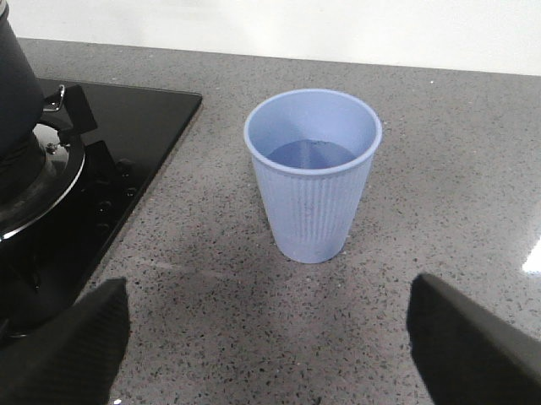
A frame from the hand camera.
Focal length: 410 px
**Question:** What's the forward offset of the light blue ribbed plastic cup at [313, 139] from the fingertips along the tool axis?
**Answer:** 18.1 cm.

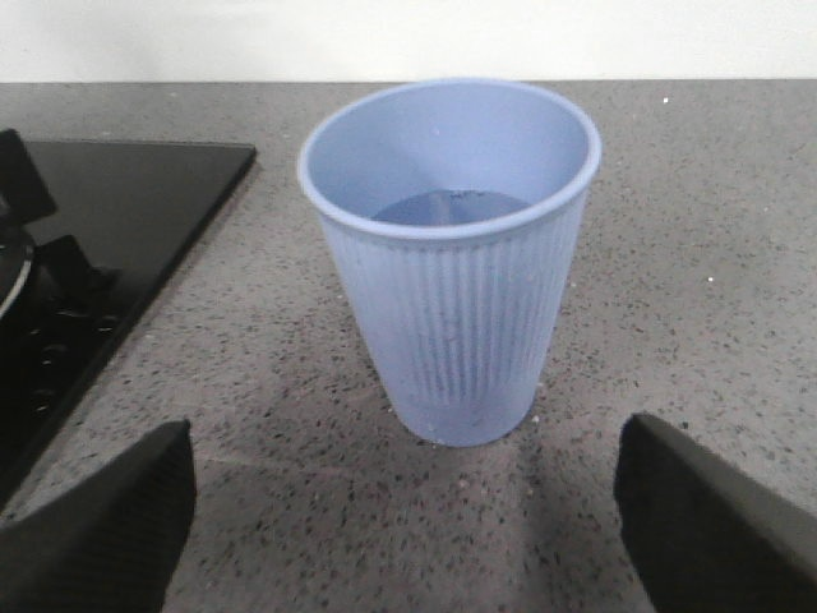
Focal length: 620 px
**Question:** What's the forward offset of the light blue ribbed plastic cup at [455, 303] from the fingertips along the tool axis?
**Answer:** 4.6 cm.

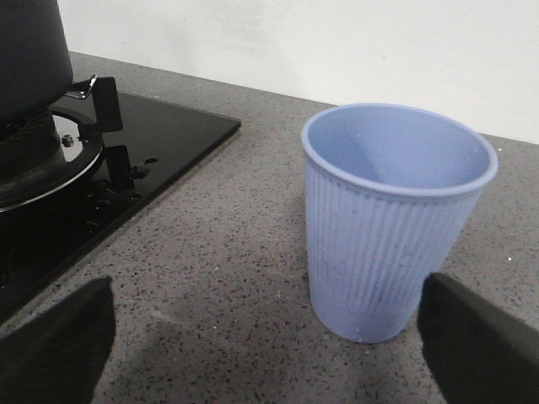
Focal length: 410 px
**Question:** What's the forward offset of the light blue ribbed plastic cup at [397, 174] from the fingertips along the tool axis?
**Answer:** 11.4 cm.

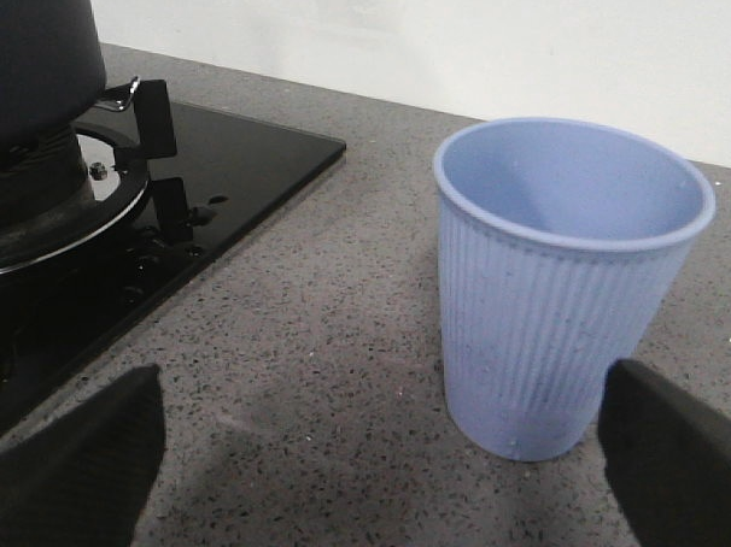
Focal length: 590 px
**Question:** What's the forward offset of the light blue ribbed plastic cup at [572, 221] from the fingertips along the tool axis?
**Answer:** 11.3 cm.

